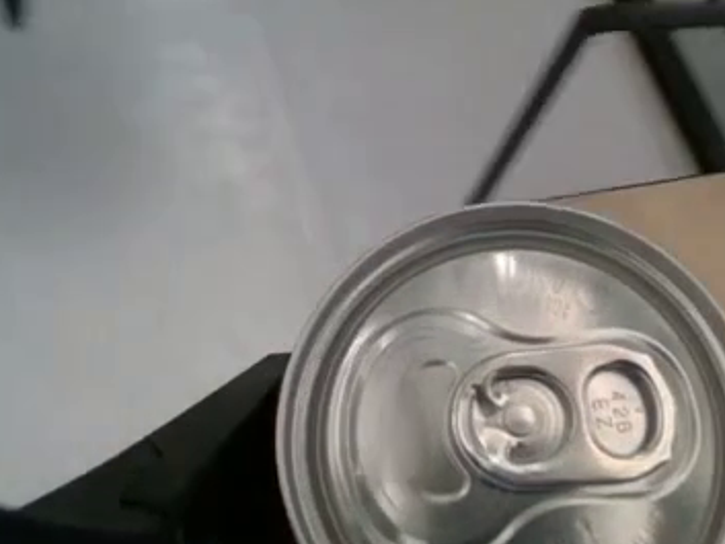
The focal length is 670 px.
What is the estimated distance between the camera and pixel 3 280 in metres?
0.333

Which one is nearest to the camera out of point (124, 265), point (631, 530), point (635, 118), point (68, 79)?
point (631, 530)

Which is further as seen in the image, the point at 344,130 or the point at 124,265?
the point at 344,130

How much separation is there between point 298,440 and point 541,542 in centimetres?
3.0

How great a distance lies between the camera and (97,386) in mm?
321

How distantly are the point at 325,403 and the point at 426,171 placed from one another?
33.1cm

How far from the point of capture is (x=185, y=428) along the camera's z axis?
0.082 m

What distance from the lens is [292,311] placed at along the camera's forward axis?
1.149 ft

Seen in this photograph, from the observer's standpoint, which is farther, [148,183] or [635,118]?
[635,118]

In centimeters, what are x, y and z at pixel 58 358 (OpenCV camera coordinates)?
(-13.8, 4.0, 32.3)

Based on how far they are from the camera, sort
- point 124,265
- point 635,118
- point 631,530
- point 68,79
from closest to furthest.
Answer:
1. point 631,530
2. point 124,265
3. point 68,79
4. point 635,118

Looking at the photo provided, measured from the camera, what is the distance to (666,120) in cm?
45.1

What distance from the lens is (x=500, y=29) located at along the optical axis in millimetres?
456

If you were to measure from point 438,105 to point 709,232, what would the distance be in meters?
0.181

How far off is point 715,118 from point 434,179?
213mm

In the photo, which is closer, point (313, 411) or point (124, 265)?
point (313, 411)

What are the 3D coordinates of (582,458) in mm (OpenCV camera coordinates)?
(25, 21, 73)

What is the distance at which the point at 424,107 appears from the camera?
418mm

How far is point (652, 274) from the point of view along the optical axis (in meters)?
0.082

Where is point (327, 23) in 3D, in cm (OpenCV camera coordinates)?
(-2.1, -15.8, 43.1)

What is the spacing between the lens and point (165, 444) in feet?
0.255

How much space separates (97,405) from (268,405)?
10.11 inches

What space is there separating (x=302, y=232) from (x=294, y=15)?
0.152 meters
